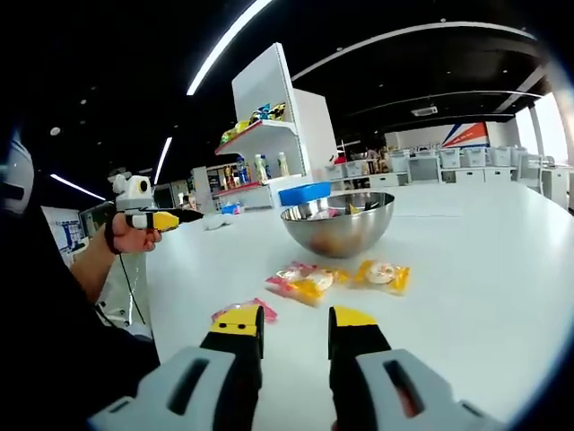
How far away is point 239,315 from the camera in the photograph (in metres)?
0.080

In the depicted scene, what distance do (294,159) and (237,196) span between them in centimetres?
48.2

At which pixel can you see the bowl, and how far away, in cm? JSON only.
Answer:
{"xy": [338, 222], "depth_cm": 23.5}

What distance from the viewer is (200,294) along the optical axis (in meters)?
0.268

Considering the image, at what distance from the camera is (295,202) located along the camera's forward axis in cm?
102.7

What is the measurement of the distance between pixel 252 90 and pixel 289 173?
34.77 inches

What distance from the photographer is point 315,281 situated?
23.0cm

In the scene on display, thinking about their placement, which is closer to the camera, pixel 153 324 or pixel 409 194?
pixel 153 324

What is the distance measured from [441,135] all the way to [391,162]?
5.864 meters

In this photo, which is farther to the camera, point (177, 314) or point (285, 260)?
point (285, 260)

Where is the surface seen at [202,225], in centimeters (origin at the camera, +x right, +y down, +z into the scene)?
(-56.1, 5.7, 104.5)

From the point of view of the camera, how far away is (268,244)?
47.0 cm

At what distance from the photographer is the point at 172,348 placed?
14.4 centimetres

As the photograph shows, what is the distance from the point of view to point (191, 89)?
200.3 cm

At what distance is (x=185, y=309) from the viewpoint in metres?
0.228

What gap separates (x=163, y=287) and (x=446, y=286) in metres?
0.478

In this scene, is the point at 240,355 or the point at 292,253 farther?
the point at 292,253

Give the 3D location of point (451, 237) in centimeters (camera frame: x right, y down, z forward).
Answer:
(29.0, 3.9, 26.2)
